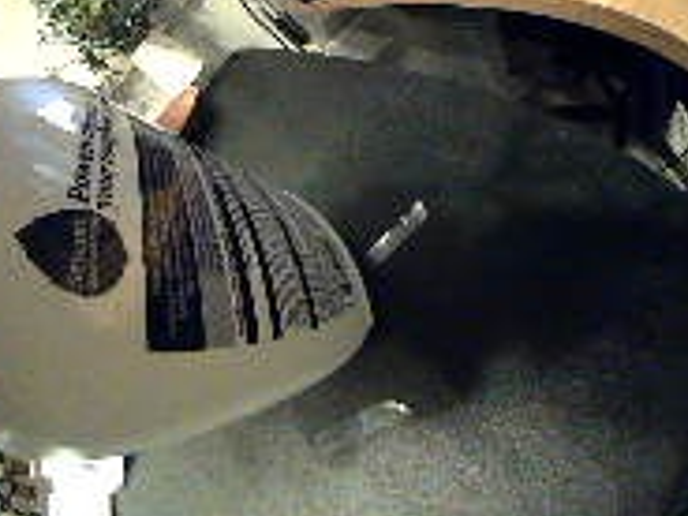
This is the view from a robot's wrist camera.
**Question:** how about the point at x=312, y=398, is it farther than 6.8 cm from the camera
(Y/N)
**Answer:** Y

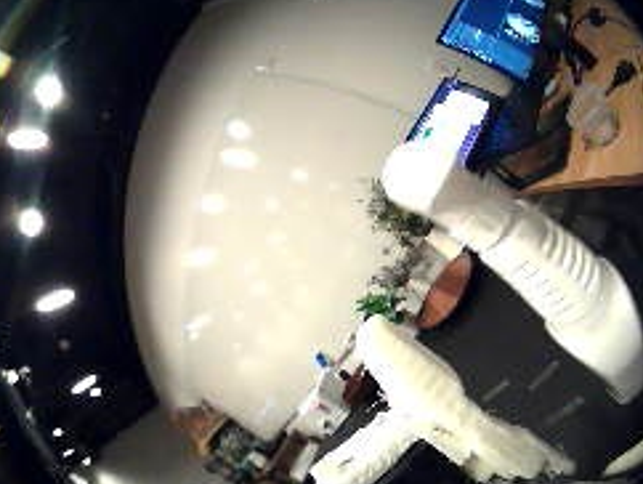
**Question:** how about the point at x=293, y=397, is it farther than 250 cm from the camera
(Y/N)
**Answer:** N

